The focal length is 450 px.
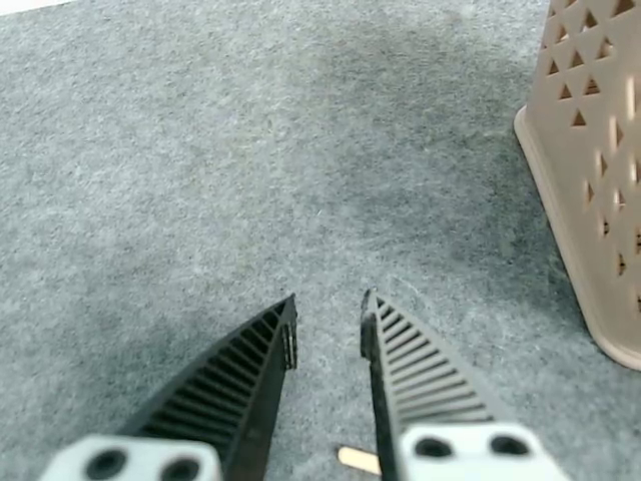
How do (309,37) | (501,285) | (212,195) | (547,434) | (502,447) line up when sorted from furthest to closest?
(309,37), (212,195), (501,285), (547,434), (502,447)

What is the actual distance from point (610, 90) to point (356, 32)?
0.189 m

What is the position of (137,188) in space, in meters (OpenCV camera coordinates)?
(-0.102, -0.029, 0.256)

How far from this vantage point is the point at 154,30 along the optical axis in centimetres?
33.7

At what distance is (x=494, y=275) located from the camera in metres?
0.191

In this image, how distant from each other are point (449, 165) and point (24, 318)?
8.77 inches

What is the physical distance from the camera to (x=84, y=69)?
1.069 ft

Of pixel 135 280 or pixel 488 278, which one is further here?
pixel 135 280

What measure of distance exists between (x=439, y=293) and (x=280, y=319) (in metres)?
0.092

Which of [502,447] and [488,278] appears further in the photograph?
[488,278]

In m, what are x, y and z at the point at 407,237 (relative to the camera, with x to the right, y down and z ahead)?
(0.041, -0.001, 0.208)

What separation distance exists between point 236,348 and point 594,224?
0.448ft

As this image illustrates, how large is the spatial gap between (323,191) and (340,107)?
0.062 m

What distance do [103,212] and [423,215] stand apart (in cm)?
17.2

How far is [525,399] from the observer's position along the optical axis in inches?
6.44

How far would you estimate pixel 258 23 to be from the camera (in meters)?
0.322

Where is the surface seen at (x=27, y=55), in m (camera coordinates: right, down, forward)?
(-0.224, -0.142, 0.348)

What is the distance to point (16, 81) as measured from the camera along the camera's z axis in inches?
13.11

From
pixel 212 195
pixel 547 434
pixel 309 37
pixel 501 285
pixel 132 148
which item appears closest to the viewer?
pixel 547 434

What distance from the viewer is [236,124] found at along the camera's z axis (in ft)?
0.884

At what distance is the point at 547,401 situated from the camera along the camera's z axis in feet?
0.531

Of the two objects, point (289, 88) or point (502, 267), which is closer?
point (502, 267)

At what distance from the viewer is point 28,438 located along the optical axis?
190 millimetres
